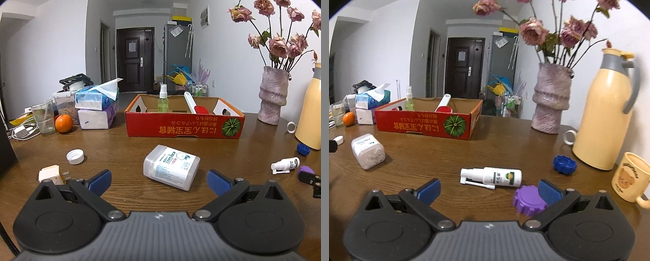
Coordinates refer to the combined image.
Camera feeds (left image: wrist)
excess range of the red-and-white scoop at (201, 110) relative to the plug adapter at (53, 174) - 11 inches
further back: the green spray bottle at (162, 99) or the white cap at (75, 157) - The green spray bottle
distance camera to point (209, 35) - 67 inches
